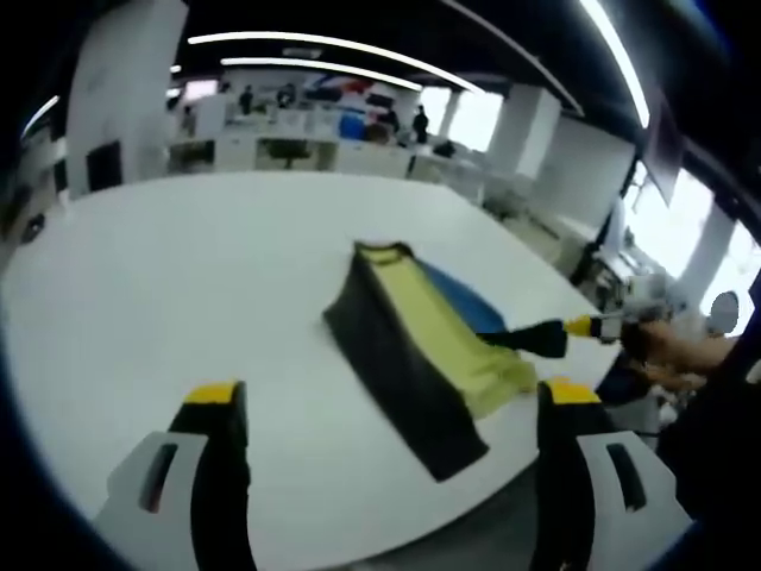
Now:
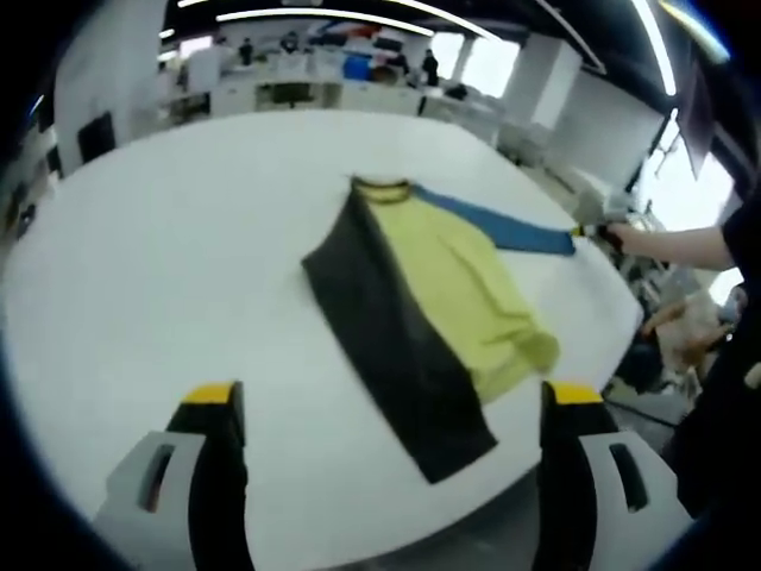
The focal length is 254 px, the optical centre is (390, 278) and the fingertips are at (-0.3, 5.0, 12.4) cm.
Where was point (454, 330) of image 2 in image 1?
[446, 361]
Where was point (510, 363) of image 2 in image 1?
[495, 388]
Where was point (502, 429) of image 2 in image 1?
[492, 439]
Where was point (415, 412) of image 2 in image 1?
[420, 423]
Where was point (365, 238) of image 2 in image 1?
[371, 293]
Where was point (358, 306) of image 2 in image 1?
[369, 347]
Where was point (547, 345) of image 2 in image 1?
[526, 373]
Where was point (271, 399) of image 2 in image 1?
[286, 415]
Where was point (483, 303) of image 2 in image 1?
[470, 342]
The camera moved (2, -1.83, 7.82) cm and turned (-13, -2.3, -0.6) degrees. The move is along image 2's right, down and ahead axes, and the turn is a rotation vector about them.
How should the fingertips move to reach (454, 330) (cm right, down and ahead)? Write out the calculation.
Same point in image 1: (446, 361)
Lens distortion: too large to triangulate
Estimated depth ≈ 29.8 cm
Right of the camera ≈ 7.9 cm
Down from the camera ≈ 6.3 cm
From the fingertips = (right, down, depth) - fingertips = (7.9, 6.3, 29.8) - (-0.3, 5.0, 12.4) = (8.2, 1.3, 17.4) cm
Between the fingers? no
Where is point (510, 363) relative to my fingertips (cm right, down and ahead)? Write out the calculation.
Same point in image 1: (495, 388)
Lens distortion: too large to triangulate
Estimated depth ≈ 27.9 cm
Right of the camera ≈ 15.1 cm
Down from the camera ≈ 10.6 cm
From the fingertips = (right, down, depth) - fingertips = (15.1, 10.6, 27.9) - (-0.3, 5.0, 12.4) = (15.4, 5.6, 15.5) cm
Between the fingers? no
